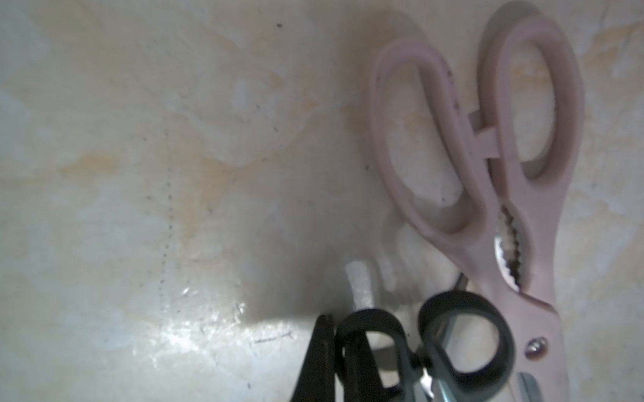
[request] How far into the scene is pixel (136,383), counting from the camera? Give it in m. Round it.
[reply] 0.10
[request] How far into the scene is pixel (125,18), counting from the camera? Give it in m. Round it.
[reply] 0.07
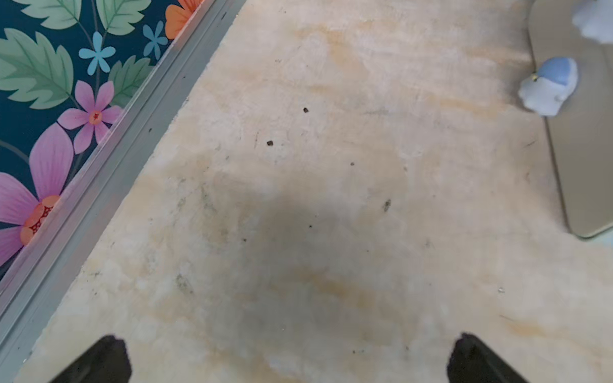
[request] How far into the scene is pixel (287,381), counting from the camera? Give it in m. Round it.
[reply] 0.18
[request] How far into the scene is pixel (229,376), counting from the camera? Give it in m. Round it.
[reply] 0.18
